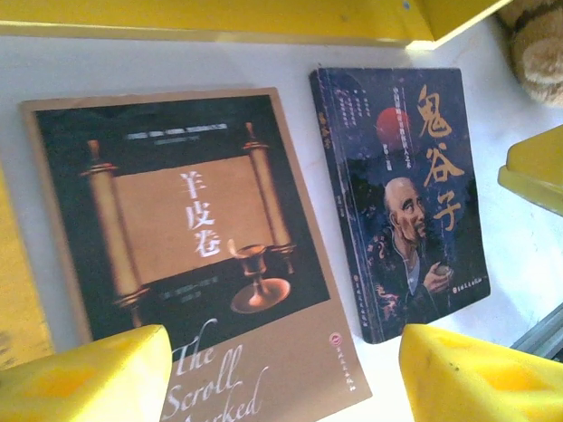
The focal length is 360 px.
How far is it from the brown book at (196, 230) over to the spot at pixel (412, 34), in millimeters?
~279 millimeters
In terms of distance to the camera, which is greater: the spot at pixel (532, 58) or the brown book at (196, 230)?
Farther: the spot at pixel (532, 58)
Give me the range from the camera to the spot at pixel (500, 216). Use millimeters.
Roughly 377 millimeters.
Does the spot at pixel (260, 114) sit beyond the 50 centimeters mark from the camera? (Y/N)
N
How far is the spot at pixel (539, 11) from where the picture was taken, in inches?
I'd say 15.4 inches.
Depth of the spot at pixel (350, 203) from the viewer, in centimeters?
Its depth is about 26.1 centimeters.
